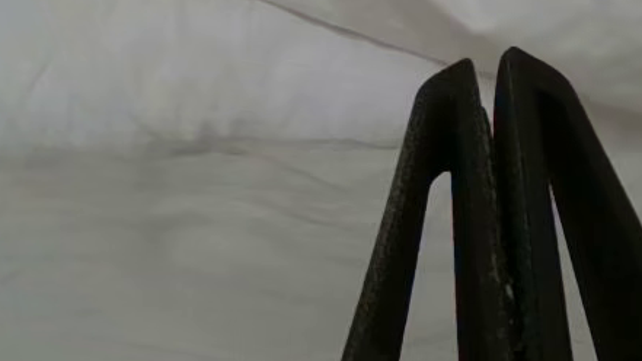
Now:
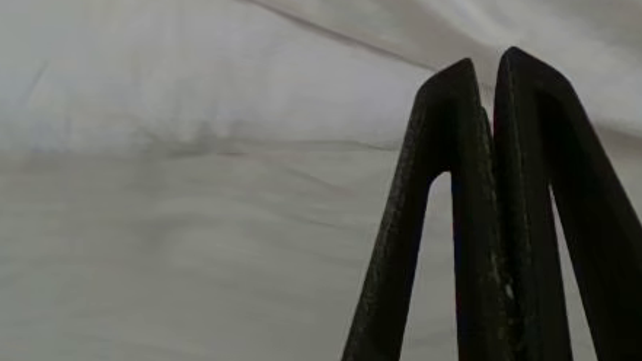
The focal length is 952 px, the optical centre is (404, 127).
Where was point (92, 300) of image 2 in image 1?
[93, 298]
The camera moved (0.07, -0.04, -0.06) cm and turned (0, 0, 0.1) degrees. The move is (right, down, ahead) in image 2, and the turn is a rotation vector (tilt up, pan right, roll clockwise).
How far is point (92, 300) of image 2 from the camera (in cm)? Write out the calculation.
Same point in image 1: (93, 298)
Lens distortion: small
Without the rotation = (93, 298) rotated by (0, 0, -0.1) degrees = (93, 299)
Parallax in x = 93 - 92 = 1 px, too small to triangulate
Depth by eye: about 44.8 cm
